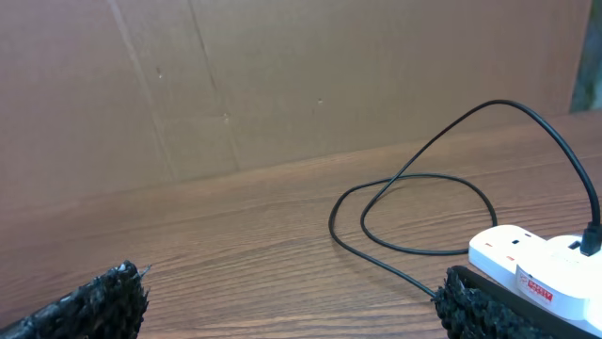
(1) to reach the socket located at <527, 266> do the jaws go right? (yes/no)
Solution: Yes
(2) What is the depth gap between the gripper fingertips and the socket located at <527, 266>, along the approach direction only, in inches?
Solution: 4.7
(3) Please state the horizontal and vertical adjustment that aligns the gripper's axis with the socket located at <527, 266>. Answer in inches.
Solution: 7.3 to the right / 4.0 down
